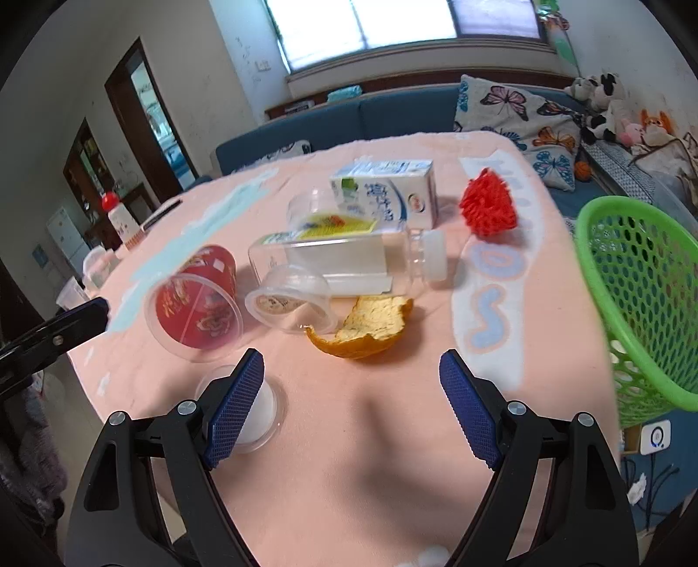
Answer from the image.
Along the viewing direction, how far away is the red spiky ball near [489, 210]? Tell me briefly. Answer: Roughly 20.2 cm.
Along the viewing direction, how far away is the peach tablecloth near [393, 436]? Tell me briefly. Answer: Roughly 14.0 cm.
Along the viewing direction, how far away is the white lidded cup near [262, 415]? Tell me briefly. Answer: Roughly 17.0 cm.
Along the viewing direction, how far away is the point at [148, 183]? Tell me briefly. Answer: Roughly 210.7 cm.
Along the viewing direction, how far away is the milk carton near [388, 192]? Tell me briefly. Answer: Roughly 25.6 cm.
